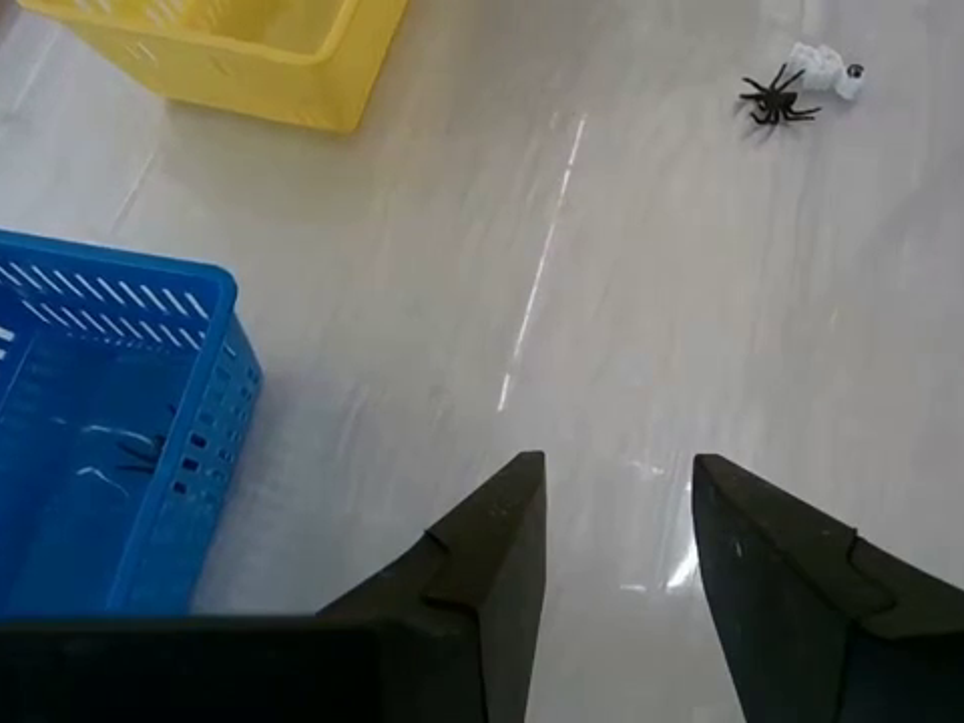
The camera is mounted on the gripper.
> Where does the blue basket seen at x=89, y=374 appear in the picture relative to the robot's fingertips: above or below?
above
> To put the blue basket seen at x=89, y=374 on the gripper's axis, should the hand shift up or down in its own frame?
down
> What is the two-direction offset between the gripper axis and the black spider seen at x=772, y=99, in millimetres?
right 80 mm, then up 69 mm
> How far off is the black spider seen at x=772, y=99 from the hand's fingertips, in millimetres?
about 231 mm
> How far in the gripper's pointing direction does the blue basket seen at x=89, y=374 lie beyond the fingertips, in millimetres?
about 123 mm
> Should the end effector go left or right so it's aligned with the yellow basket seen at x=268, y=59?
left
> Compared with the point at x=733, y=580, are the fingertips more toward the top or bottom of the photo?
top
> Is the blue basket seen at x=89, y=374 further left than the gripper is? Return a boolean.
true
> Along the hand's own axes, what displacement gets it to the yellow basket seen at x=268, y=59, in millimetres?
left 109 mm, then up 79 mm, then forward 142 mm
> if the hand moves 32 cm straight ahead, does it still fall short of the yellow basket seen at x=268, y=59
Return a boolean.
false
